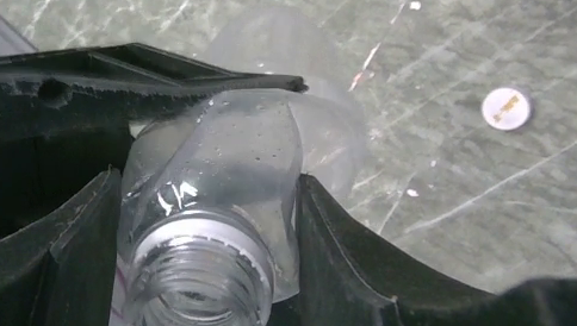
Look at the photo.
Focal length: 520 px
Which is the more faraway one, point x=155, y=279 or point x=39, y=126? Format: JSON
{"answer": "point x=39, y=126"}
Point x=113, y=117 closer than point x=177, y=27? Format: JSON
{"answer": true}
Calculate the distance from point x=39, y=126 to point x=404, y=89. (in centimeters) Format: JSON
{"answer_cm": 30.7}
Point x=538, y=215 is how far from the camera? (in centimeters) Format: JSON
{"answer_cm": 38.0}
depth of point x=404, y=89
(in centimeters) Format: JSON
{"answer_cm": 40.3}
